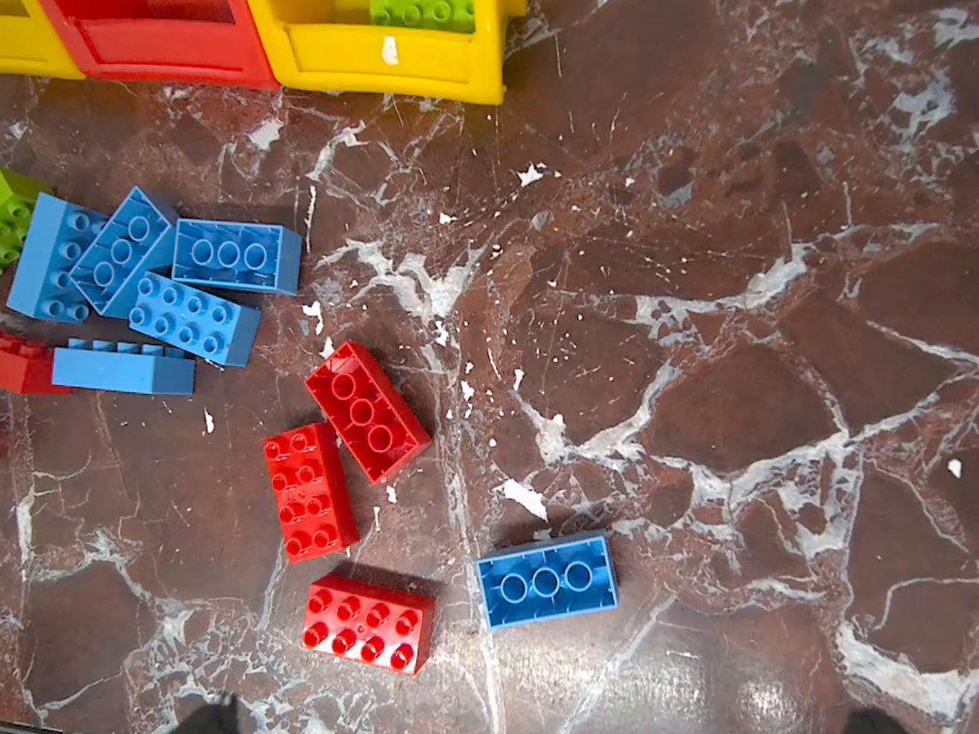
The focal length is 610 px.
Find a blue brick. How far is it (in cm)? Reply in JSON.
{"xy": [549, 579], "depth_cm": 29.8}
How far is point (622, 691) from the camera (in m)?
0.31
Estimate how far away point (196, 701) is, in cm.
35.2
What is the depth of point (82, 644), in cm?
36.8
